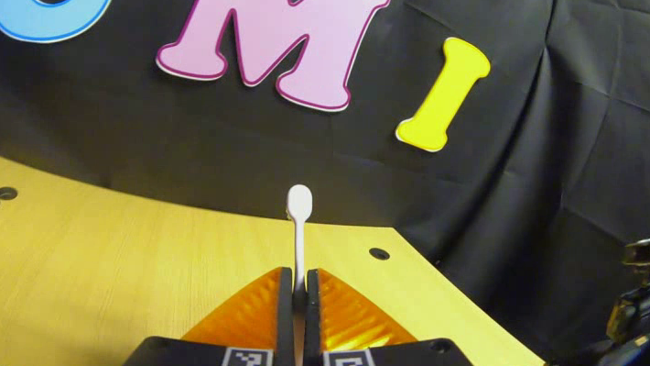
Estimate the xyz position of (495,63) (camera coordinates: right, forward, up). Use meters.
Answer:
(0.459, 0.615, 0.331)

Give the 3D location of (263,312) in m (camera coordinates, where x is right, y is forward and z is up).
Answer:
(-0.022, 0.101, -0.057)

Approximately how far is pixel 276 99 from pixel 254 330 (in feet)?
1.474

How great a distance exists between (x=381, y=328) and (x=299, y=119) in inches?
18.25

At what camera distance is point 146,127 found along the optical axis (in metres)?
0.419

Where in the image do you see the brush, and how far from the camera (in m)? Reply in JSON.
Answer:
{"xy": [299, 210], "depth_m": 0.159}

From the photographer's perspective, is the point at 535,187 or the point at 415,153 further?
the point at 535,187

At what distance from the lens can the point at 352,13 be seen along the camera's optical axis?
431 mm

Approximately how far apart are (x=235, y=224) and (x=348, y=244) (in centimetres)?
24.9

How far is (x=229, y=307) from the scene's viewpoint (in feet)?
0.334

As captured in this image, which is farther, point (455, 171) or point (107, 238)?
point (455, 171)

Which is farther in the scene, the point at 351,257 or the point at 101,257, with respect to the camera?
the point at 351,257

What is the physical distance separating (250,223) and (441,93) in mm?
528

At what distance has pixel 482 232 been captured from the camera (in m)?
0.835

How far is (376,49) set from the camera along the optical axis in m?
0.487

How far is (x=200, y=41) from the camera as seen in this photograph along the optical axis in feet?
1.217

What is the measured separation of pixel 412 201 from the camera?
29.05 inches

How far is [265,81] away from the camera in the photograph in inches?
17.68
